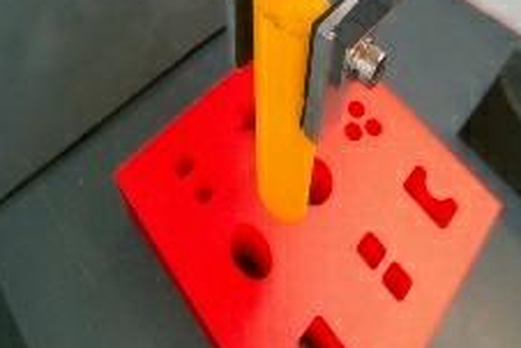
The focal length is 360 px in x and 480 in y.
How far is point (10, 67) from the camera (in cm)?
30.6
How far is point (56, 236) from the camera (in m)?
0.311
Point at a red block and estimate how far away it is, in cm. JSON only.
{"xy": [323, 321], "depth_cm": 25.6}
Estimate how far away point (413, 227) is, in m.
0.289
